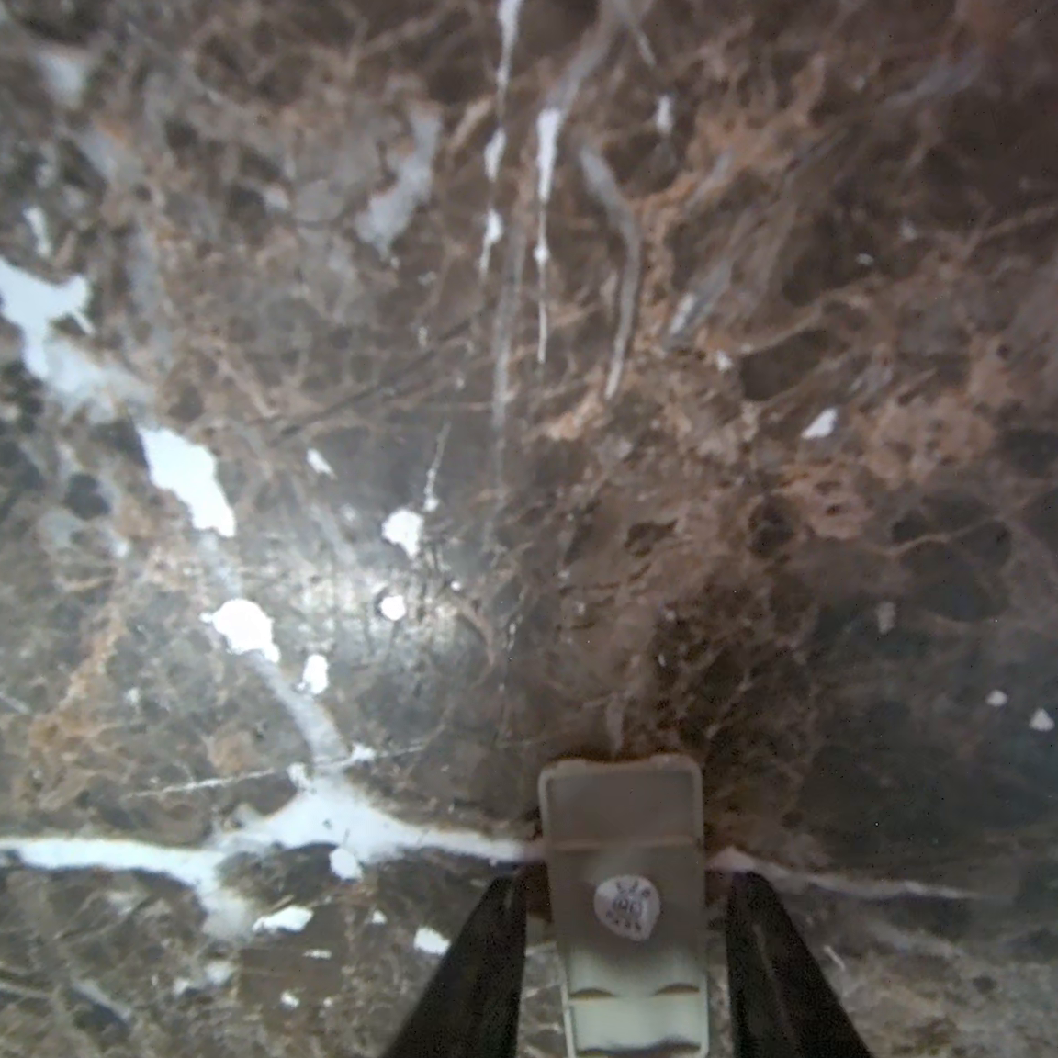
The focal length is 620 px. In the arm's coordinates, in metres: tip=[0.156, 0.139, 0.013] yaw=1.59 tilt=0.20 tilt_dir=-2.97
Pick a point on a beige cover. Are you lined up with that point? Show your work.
Beige cover: pixel (621, 813)
Spot straight below the gripper: (614, 908)
Gap right in the picture ≈ 0.001 m
Gap up in the picture ≈ 0.016 m
Picture right, in the arm's axes = (cos(yaw), sin(yaw)) = (cos(1.59), sin(1.59)) = (-0.019, 1.000)
Picture up, in the arm's axes = (-sin(yaw), cos(yaw)) = (-1.000, -0.019)
Move = gap right × picture right + gap up × picture up = 0.001 × (-0.019, 1.000) + 0.016 × (-1.000, -0.019) = (-0.016, 0.001) m
Target = tip + move = (0.156, 0.139) + (-0.016, 0.001) = (0.140, 0.140) m
Distance to move = √((-0.016)² + 0.001²) = 0.016 m
Lined up (within 0.02 m)? 0.016 < 0.02, so yes
